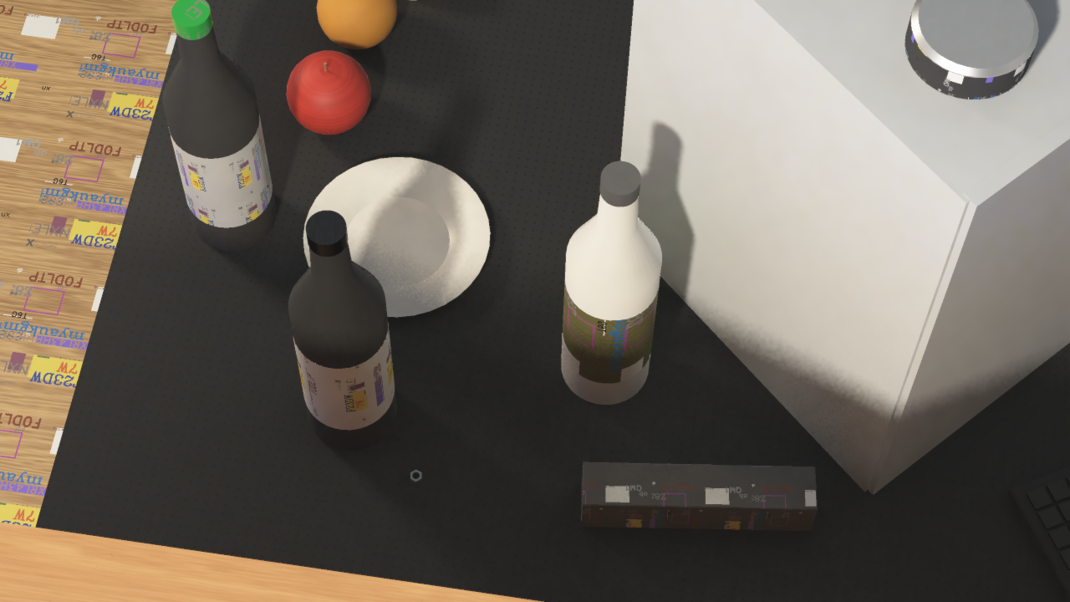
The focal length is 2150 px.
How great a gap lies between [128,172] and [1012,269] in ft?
4.80

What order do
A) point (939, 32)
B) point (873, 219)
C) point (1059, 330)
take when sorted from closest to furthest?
point (939, 32) < point (873, 219) < point (1059, 330)

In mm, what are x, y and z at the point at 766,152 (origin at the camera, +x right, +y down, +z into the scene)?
(172, -110, 1598)

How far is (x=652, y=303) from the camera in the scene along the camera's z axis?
5.642 ft

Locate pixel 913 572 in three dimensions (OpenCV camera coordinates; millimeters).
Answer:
(311, 223, 1768)

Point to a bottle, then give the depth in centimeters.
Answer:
(217,137), 175.4 centimeters

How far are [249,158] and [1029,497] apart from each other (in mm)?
709

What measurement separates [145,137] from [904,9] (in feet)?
4.91

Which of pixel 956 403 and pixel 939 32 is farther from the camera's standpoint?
pixel 956 403

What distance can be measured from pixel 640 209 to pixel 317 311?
0.35 metres

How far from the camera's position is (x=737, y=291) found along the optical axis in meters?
1.78

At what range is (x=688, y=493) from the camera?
1.75 meters

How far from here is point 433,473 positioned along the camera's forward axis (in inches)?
71.13

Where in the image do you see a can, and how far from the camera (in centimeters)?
(971, 45), 142.2 centimeters

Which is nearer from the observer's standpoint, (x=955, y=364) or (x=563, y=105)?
(x=955, y=364)

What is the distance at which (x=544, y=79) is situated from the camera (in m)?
2.00

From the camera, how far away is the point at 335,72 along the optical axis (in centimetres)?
192.1

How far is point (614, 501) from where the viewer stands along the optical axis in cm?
174.7

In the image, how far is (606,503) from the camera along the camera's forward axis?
174.6 centimetres
